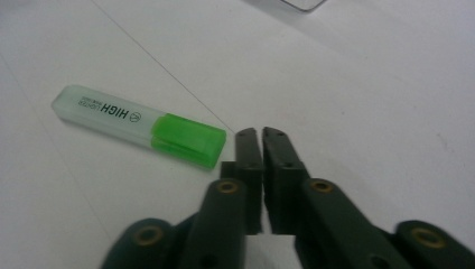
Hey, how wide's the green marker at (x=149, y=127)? 24 mm
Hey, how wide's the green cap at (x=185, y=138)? 23 mm
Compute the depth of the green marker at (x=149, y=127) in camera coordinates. 148 mm
